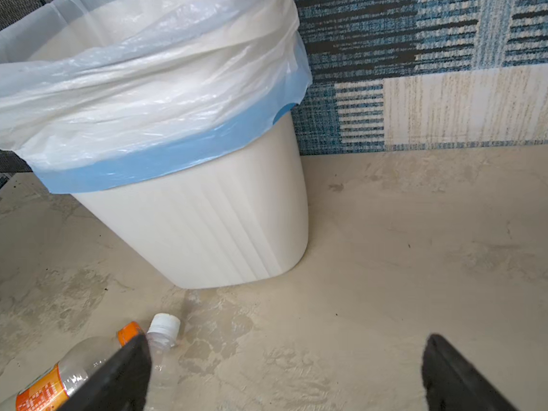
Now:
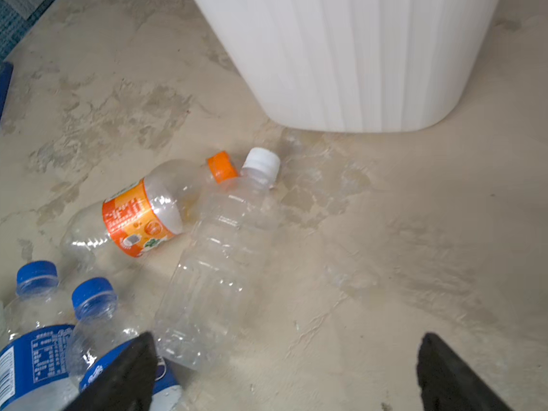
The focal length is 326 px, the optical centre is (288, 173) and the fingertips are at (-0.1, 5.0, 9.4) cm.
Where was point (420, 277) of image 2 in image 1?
[292, 395]
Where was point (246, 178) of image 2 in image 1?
[151, 341]
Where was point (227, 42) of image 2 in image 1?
[129, 242]
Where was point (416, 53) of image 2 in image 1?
[251, 233]
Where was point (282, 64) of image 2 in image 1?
[169, 251]
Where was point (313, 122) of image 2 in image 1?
[205, 282]
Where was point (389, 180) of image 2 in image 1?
[267, 318]
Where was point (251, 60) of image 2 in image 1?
[147, 251]
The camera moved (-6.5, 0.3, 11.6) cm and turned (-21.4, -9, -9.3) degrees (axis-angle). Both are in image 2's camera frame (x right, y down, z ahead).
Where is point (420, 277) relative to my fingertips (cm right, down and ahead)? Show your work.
Match in image 1: (292, 395)
Lens distortion: small
Corrected for the turn = (292, 395) rotated by (21.4, 9, 9.3) degrees = (318, 250)
Disparity in x = 318 - 420 = -102 px
Pixels from centre = 318 - 288 = 30 px
Depth = (focal length * move right - pixels from centre * move ahead) / disparity = (326 * (-6.5) - 30 * 11.6) / (-102) = (-2119 - 348) / (-102) = -2467 / (-102) = 24.2 cm
Right of the camera ≈ 9.9 cm
Down from the camera ≈ 7.2 cm
Offset = (right, down, depth) - fingertips = (9.9, 7.2, 24.2) - (-0.1, 5.0, 9.4) = (10.0, 2.2, 14.8) cm
Is that point where the fingertips would close? no
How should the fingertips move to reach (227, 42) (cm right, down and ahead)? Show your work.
Match in image 1: (129, 242)
Lens distortion: small, but non-square pixels can throw off triangulation
Depth ≈ 24.2 cm
Right of the camera ≈ -4.5 cm
Down from the camera ≈ -9.1 cm
Offset = (right, down, depth) - fingertips = (-4.5, -9.1, 24.2) - (-0.1, 5.0, 9.4) = (-4.4, -14.1, 14.8) cm
Is that point where the fingertips would close? no
